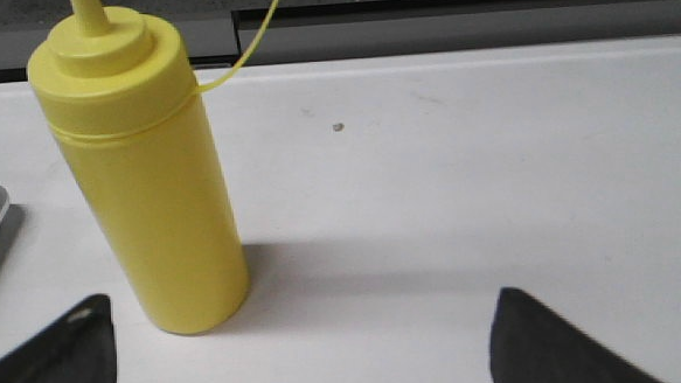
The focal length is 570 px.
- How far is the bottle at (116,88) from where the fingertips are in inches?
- approx 5.2 inches
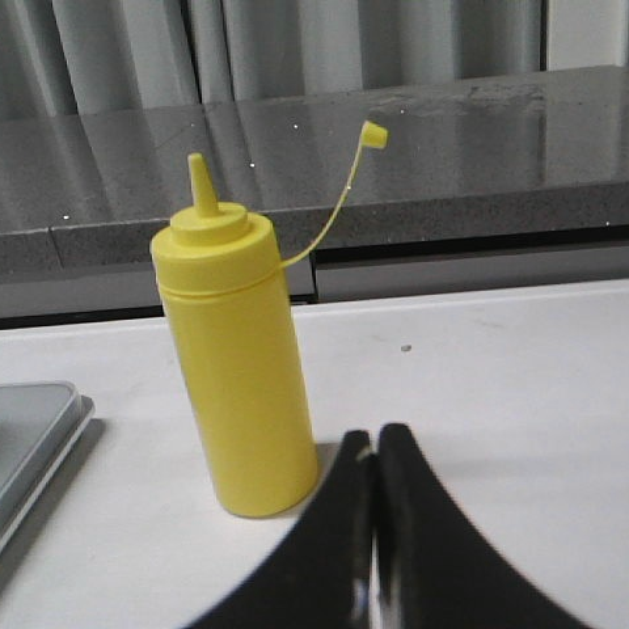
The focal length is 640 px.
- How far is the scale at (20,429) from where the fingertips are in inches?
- approx 14.8 inches
